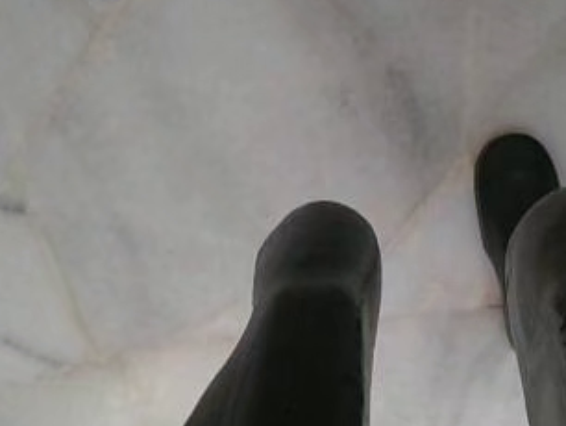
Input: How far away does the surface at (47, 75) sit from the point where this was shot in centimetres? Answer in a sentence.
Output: That's 65 cm.
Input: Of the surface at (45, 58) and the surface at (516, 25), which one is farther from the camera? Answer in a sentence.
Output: It would be the surface at (45, 58).
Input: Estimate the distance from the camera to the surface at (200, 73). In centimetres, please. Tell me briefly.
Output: Depth: 62 cm.
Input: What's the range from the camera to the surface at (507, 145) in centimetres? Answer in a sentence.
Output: Its depth is about 57 cm.
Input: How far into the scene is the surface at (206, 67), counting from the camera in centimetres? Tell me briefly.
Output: Around 62 cm.
